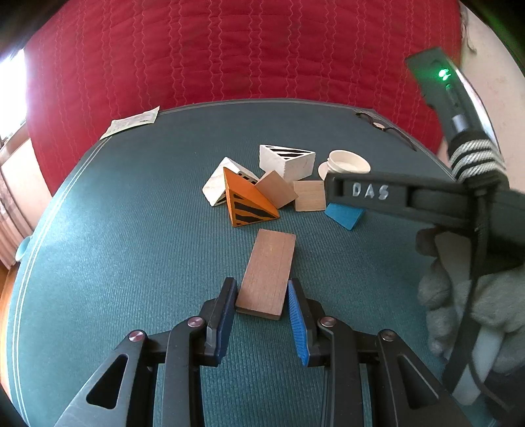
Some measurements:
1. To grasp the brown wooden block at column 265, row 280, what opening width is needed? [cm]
2.6 cm
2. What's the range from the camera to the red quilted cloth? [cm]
39.5 cm
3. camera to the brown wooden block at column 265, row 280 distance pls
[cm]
11.9 cm
